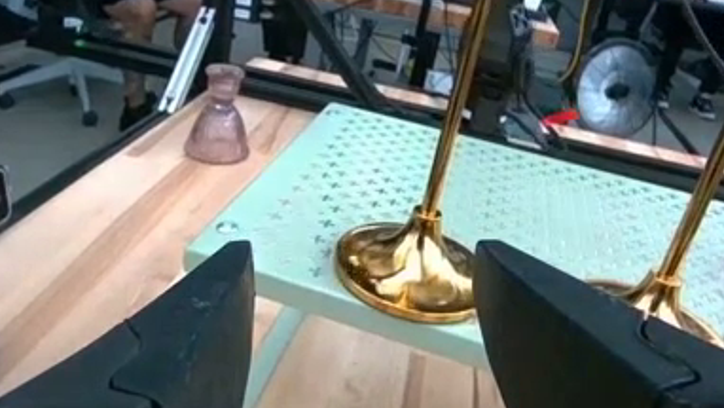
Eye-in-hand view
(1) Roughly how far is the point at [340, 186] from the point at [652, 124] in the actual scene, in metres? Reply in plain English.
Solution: Close to 3.867 metres.
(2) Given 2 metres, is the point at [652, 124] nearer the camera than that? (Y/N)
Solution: N.
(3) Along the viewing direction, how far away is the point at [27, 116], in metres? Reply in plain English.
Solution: Close to 2.642 metres.
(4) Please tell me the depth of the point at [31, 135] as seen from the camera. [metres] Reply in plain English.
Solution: It's roughly 2.485 metres from the lens.
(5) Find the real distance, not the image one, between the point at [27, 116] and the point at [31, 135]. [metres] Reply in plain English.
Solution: Just about 0.217 metres.
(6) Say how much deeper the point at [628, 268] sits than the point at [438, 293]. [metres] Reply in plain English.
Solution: The point at [628, 268] is 0.063 metres farther back.
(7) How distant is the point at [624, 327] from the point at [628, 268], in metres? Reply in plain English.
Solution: That's roughly 0.252 metres.
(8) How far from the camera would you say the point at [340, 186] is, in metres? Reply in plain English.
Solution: Around 0.330 metres.
